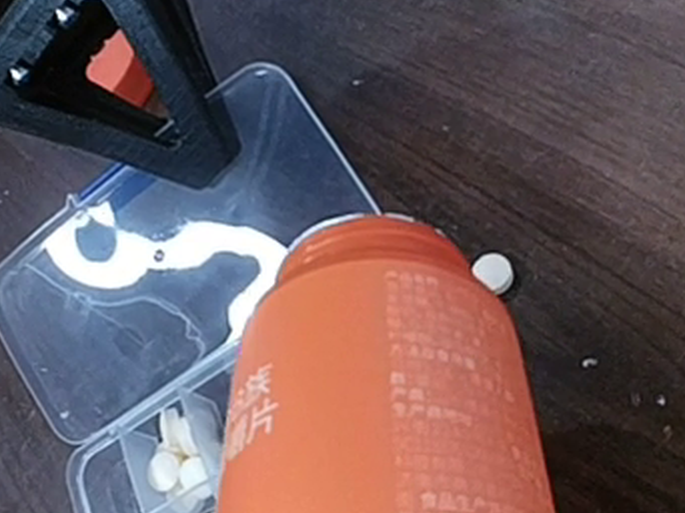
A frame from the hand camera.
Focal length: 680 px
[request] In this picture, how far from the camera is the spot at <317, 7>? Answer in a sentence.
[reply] The camera is separated from the spot at <317, 7> by 26.9 cm.
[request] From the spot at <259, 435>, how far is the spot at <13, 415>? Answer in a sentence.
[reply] The real-world distance between the spot at <259, 435> and the spot at <13, 415> is approximately 20.0 cm.
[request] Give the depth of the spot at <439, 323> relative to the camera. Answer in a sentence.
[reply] From the look of it, the spot at <439, 323> is 9.8 cm from the camera.
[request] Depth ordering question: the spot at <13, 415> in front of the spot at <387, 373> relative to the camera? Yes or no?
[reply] No
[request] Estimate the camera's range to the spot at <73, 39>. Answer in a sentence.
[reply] The range from the camera to the spot at <73, 39> is 17.4 cm.
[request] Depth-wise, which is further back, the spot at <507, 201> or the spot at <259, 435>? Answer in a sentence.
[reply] Of the two, the spot at <507, 201> and the spot at <259, 435>, the farther is the spot at <507, 201>.
